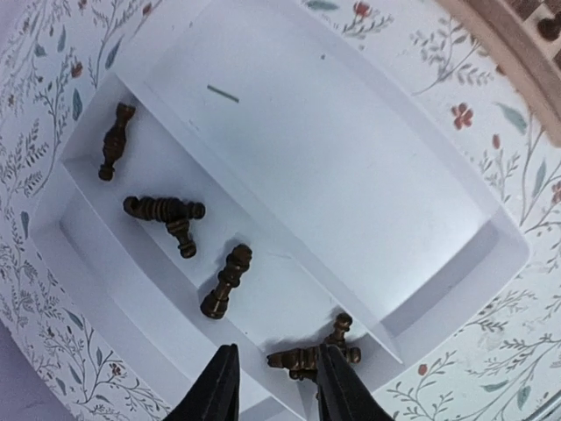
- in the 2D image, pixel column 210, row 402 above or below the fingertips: below
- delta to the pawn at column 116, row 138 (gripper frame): 11.7 centimetres to the left, 5.0 centimetres up, 13.0 centimetres forward
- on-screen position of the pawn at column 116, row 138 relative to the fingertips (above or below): above
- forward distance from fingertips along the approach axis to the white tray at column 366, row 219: 9.3 centimetres
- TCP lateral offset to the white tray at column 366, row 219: 5.3 centimetres to the right
